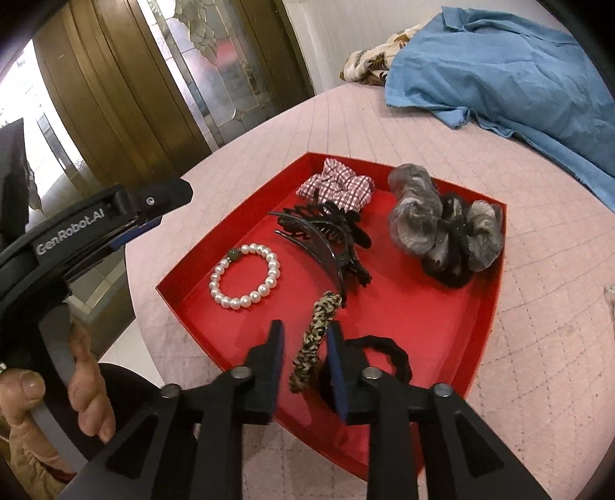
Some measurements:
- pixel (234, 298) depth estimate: 0.189 meters
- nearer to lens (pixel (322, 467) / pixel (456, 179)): Pixel (322, 467)
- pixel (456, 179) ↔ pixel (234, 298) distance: 0.286 meters
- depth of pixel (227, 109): 0.763 meters
